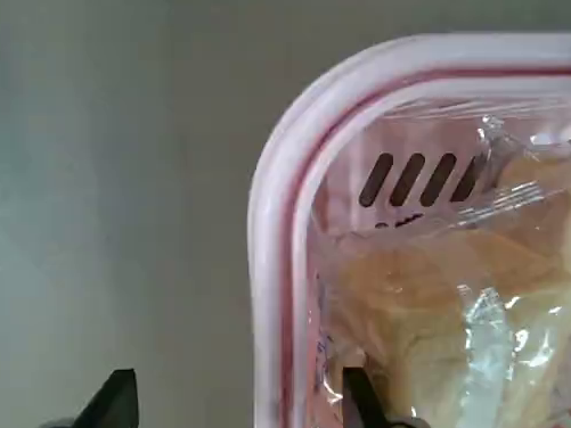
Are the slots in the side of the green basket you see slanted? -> Yes, but the basket is pink.
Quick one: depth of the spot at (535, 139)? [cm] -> 24.7 centimeters
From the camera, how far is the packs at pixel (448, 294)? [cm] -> 14.1 centimeters
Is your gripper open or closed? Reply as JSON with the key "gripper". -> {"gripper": "open"}
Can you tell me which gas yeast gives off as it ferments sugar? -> Carbon dioxide
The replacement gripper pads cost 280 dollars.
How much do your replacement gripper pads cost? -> The replacement gripper pads cost 280 dollars.
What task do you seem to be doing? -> I seem to be picking up or placing plastic-wrapped bread at a basket.
